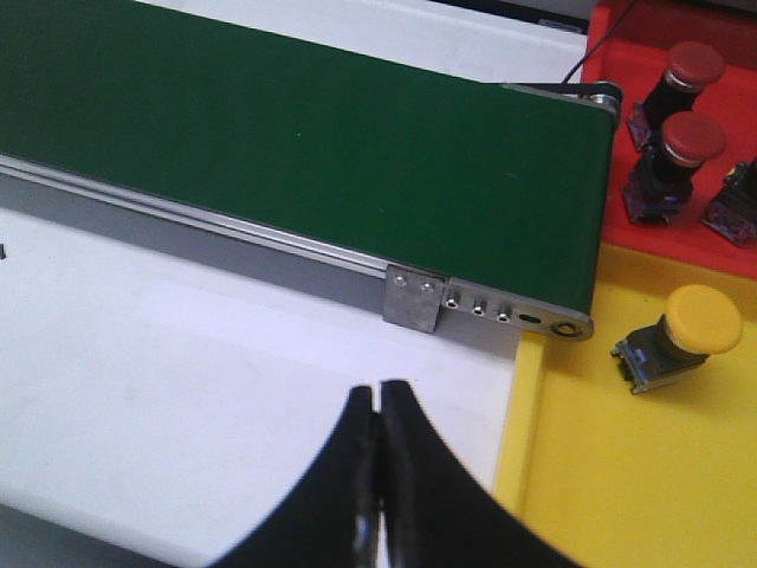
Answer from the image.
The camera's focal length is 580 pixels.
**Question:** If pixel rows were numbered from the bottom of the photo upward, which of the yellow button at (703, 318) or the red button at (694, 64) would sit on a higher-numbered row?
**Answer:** the red button

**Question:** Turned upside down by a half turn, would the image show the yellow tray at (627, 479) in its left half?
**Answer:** yes

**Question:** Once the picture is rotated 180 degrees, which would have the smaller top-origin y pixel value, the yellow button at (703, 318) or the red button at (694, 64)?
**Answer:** the yellow button

